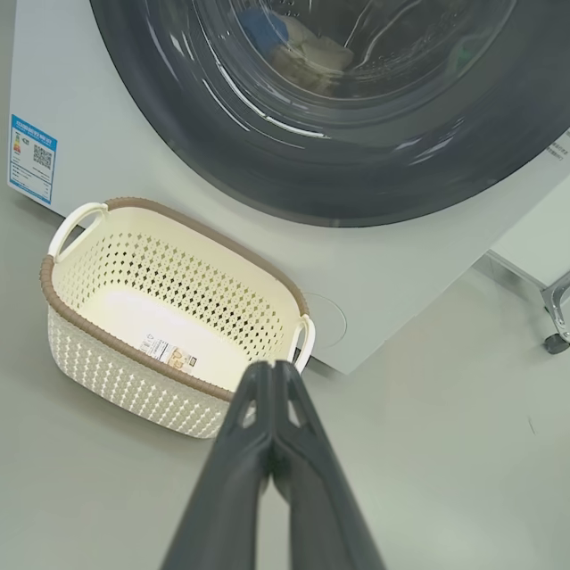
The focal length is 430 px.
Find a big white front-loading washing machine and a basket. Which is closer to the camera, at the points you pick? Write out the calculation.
Big white front-loading washing machine: pixel (357, 128), depth ≈ 45.6 cm
Basket: pixel (175, 309), depth ≈ 64.7 cm
Comparison: 45.6 < 64.7
Closer: big white front-loading washing machine
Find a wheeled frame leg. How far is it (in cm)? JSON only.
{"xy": [559, 340], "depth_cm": 114.7}
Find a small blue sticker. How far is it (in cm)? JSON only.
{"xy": [32, 144], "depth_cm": 57.1}
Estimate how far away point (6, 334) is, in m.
0.52
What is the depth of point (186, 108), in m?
0.46
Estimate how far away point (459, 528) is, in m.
0.64
